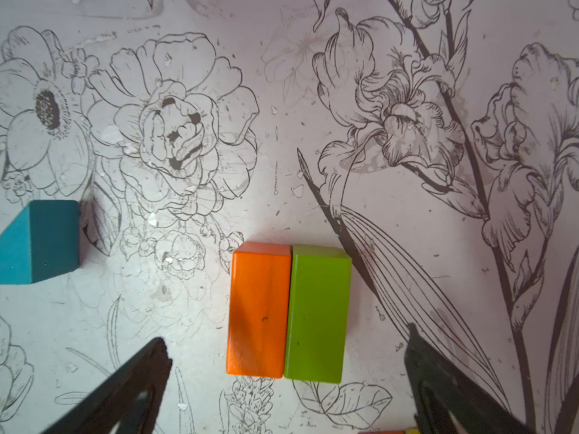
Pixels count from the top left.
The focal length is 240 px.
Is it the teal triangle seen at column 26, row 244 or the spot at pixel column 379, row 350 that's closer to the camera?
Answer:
the teal triangle seen at column 26, row 244
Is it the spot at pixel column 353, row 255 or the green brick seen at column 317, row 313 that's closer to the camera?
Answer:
the green brick seen at column 317, row 313
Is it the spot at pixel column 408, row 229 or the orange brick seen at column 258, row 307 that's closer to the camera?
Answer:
the orange brick seen at column 258, row 307
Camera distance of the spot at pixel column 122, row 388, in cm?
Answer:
~7.1 centimeters
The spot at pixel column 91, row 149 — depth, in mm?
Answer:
~149 millimeters
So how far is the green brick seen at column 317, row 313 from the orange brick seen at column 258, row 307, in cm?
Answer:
~3.0 centimeters
